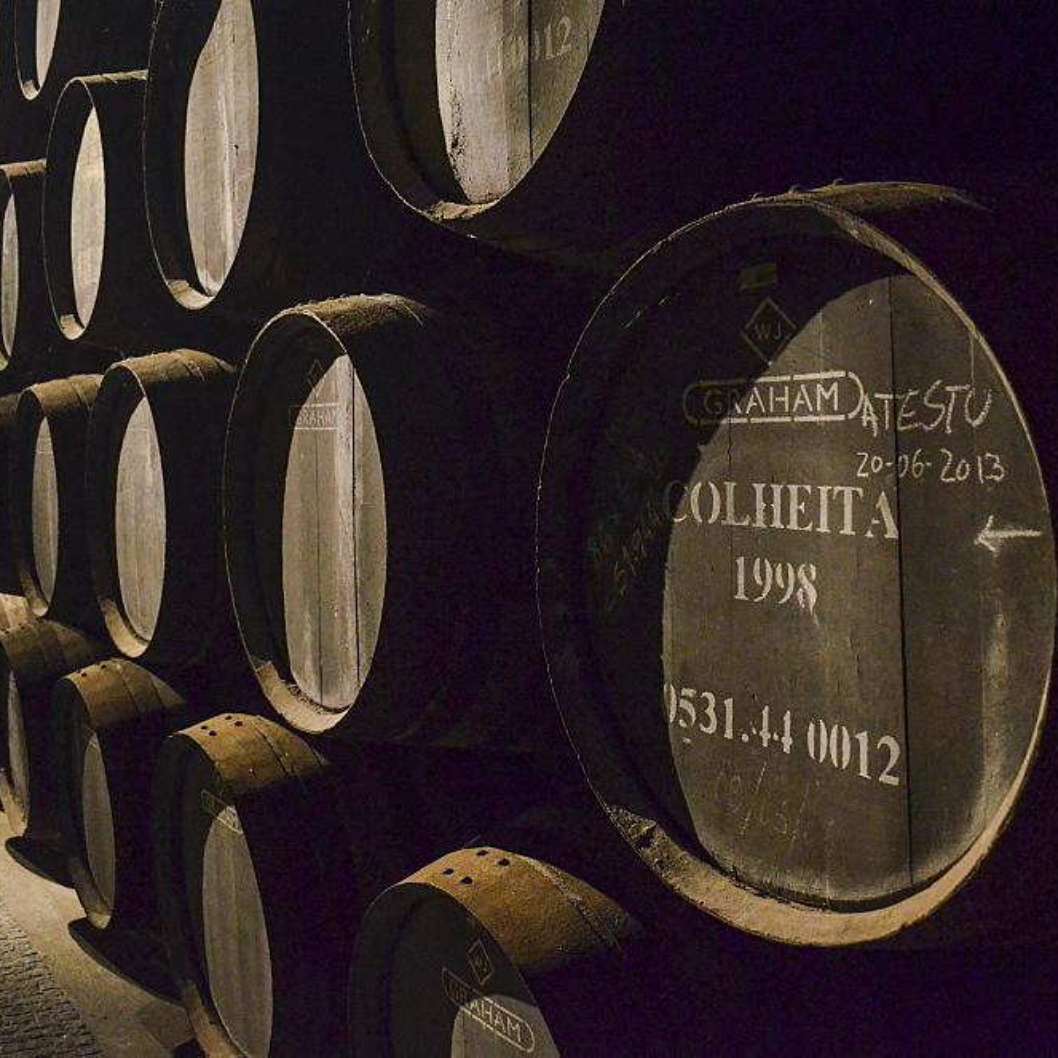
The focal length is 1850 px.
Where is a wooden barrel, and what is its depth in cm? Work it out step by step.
Location: (908, 567)
Endpoints: (825, 190), (991, 937)
Span in pixels = sqrt((991 - 825)^2 + (937 - 190)^2) = 765 px
Real span ≈ 76.5 cm
Distance from the camera = focal length * real span / span in pixels = 1850 * 76.5 / 765 = 185.0 cm
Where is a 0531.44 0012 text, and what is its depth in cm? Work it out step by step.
Location: (782, 734)
Endpoints: (667, 706), (897, 763)
Span in pixels = sqrt((897 - 667)^2 + (763 - 706)^2) = 237 px
Real span ≈ 25.3 cm
Distance from the camera = focal length * real span / span in pixels = 1850 * 25.3 / 237 = 197.5 cm
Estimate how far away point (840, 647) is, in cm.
193.9
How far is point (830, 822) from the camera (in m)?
1.95
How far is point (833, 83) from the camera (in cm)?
215.9
